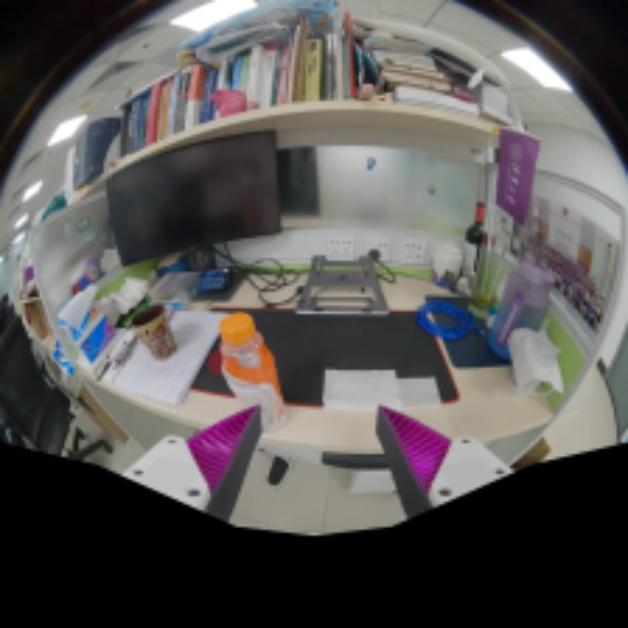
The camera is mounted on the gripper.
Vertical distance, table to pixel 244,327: 196 mm
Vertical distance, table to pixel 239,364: 156 mm
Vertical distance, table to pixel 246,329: 194 mm
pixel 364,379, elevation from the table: 0 mm
